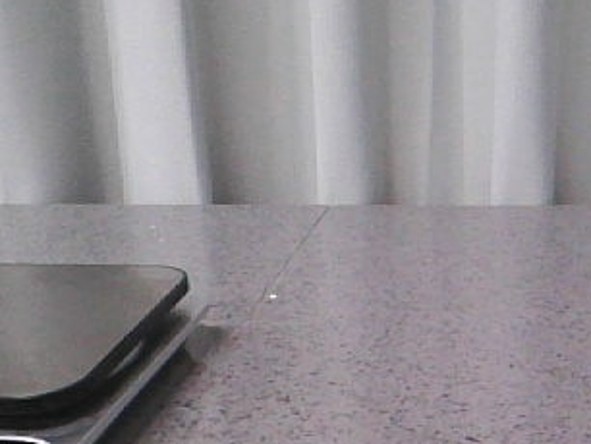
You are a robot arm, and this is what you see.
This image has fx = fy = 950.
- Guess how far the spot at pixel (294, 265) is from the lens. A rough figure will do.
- ~58 centimeters.
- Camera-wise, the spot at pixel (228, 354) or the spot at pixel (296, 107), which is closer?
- The spot at pixel (228, 354).
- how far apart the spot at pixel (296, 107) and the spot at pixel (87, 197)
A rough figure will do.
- ~19 centimeters.
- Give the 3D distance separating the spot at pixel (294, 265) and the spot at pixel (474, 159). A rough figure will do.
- ~21 centimeters.
